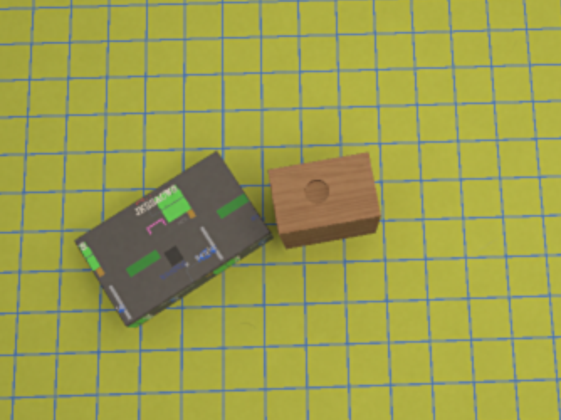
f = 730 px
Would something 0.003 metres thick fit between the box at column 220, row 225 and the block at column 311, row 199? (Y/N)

Y

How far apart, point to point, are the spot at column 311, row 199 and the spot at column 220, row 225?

0.072 metres

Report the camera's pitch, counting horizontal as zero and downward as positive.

78 deg

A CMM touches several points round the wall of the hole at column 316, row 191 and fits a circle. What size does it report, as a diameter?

0.015 metres

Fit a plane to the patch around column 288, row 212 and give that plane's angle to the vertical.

90 deg

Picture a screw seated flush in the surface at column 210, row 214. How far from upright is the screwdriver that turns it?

0 deg

